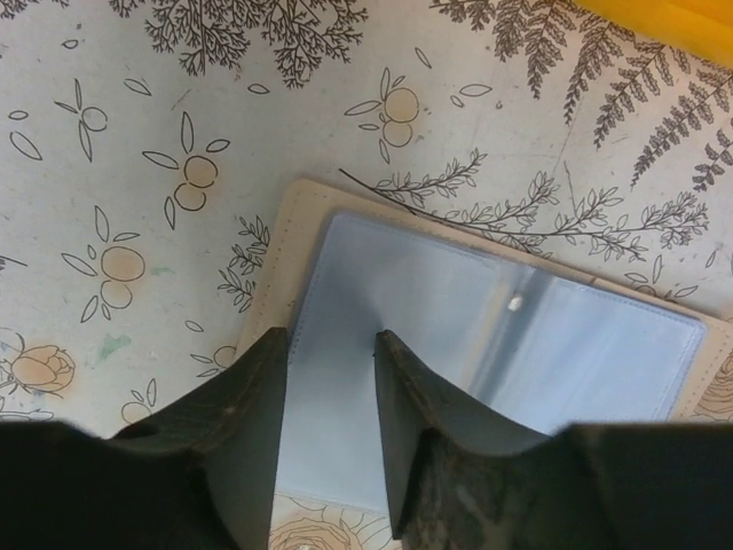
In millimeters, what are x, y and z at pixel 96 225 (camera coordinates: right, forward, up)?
(-79, 139, 15)

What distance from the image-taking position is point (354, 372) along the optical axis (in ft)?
0.538

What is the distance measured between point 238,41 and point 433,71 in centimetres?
5.5

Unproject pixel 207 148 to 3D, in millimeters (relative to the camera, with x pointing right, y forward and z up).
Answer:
(-45, 138, 36)

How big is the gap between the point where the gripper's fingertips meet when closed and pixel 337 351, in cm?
1.3

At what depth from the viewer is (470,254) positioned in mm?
159

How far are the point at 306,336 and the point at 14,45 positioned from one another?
11.4 centimetres

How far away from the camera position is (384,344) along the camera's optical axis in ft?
0.468

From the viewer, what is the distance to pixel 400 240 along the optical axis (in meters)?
0.154

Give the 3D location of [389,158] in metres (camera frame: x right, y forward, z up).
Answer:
(0.007, 0.147, 0.034)

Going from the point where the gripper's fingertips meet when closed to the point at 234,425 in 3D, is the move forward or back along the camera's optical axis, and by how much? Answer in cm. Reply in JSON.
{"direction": "back", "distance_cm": 7.0}

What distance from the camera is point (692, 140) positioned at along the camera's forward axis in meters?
0.160

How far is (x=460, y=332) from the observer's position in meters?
0.166

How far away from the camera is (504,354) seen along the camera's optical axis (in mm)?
170

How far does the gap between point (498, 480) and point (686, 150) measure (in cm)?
15.5

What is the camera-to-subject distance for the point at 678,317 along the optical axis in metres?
0.177

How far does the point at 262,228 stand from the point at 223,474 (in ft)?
0.285

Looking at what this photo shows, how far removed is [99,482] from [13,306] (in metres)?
0.130

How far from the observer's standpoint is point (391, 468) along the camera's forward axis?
0.421ft

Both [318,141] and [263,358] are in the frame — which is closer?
[263,358]

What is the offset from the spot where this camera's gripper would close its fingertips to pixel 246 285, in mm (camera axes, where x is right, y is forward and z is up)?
(-26, 2, 17)

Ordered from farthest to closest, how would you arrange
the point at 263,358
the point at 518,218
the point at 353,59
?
the point at 518,218, the point at 353,59, the point at 263,358

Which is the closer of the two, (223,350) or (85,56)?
(85,56)

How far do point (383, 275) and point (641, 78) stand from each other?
9.6cm

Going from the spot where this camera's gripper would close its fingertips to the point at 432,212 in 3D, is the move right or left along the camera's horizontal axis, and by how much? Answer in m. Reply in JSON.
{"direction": "right", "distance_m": 0.031}

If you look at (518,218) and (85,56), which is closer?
(85,56)

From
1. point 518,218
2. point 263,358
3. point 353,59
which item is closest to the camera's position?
point 263,358
